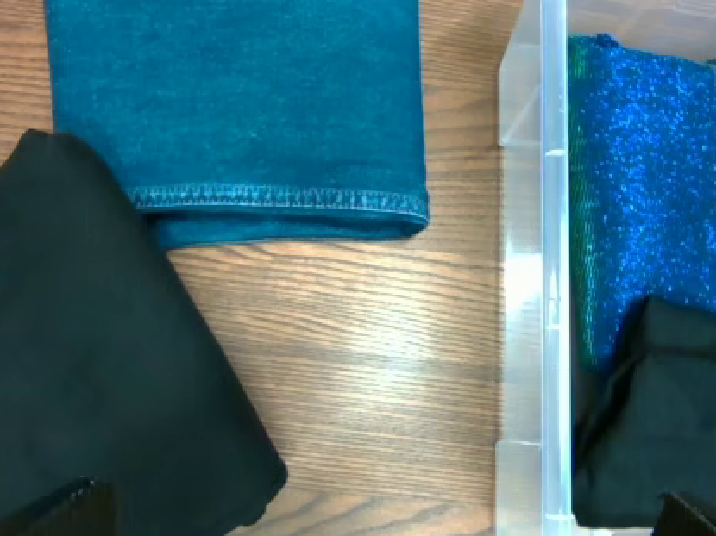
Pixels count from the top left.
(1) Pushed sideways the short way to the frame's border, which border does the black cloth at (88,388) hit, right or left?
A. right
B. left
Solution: B. left
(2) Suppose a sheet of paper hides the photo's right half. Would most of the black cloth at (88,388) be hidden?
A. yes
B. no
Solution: B. no
